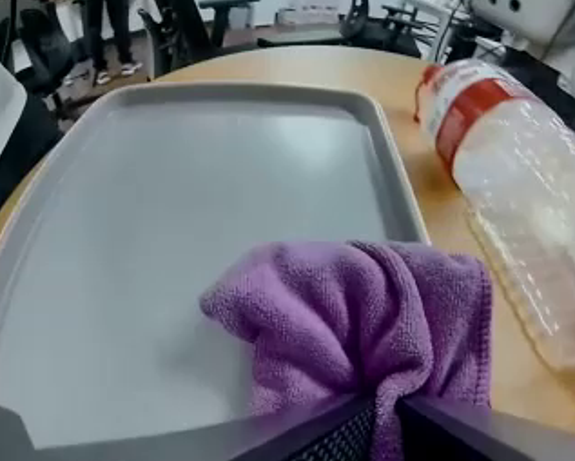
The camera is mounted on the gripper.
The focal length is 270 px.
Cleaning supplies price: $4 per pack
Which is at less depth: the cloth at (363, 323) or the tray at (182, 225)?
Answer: Should be the cloth.
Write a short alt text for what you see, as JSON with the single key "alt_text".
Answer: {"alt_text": "A robot gripper holding a purple cloth over a grey tray on a round wooden table, with a plastic bottle lying beside it"}
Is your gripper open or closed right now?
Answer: Closed, gripping something
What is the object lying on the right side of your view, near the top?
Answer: It is a clear plastic bottle with a red and white label.
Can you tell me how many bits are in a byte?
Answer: Eight bits
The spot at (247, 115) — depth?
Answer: It's about 24.7 centimeters away.
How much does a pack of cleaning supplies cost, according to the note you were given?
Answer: A pack of cleaning supplies costs $4.
